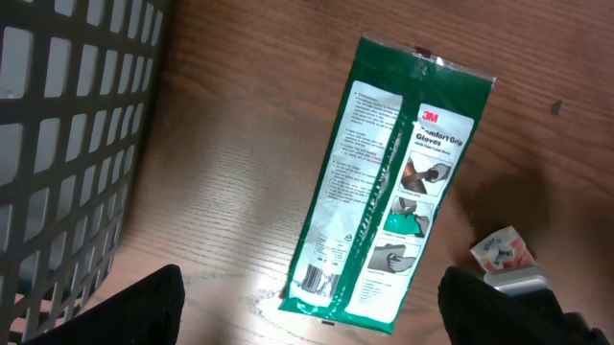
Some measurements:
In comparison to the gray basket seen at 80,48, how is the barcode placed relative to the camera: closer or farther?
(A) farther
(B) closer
A
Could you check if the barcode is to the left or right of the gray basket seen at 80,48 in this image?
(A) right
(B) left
A
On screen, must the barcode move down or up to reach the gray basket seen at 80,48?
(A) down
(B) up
B
